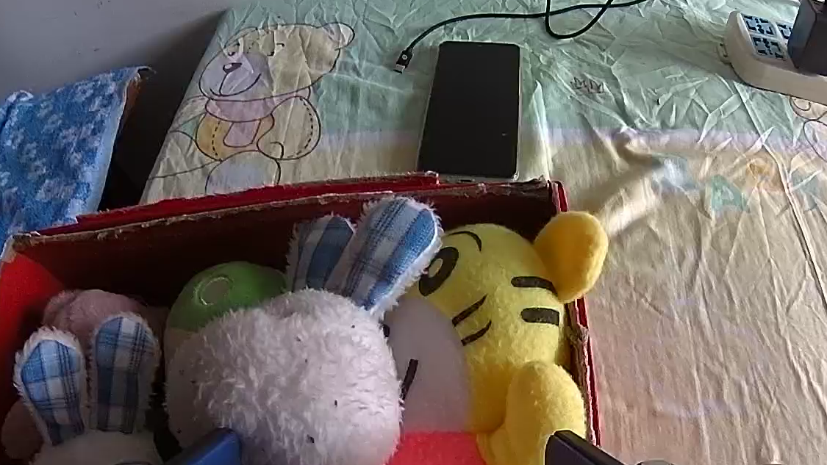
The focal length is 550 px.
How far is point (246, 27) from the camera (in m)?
0.533
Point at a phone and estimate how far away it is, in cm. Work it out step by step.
Pixel: (473, 112)
Endpoints: (427, 109), (518, 111)
Size in the image = √((518 − 427)² + (111 − 109)²) = 91 px
Physical size ≈ 7.2 cm
Depth = focal length × physical size ÷ size in the image = 550 × 7.2 ÷ 91 = 43.5 cm
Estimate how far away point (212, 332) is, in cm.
16.5
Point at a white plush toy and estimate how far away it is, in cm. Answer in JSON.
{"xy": [301, 372], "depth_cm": 15.1}
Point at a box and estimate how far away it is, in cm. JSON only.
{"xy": [142, 252], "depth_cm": 25.8}
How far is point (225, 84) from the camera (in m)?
0.486
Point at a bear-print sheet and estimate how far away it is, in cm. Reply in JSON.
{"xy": [783, 305], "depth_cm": 31.4}
